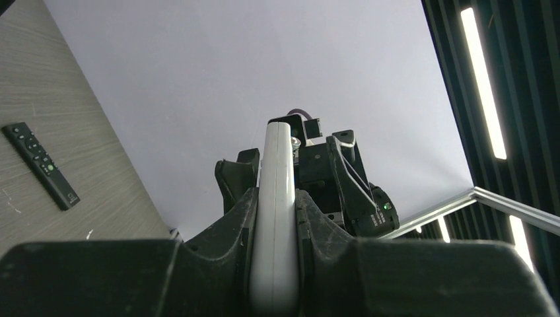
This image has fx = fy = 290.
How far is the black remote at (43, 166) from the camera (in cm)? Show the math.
True size ≈ 15.0 cm
Edges: (12, 124), (72, 206)
Size in the image = √((72 − 12)² + (206 − 124)²) = 102 px
Distance = focal length × true size ÷ size in the image = 290 × 15.0 ÷ 102 = 42.6 cm
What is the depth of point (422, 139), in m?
0.892
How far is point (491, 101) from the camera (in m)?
2.170
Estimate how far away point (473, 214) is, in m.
2.985
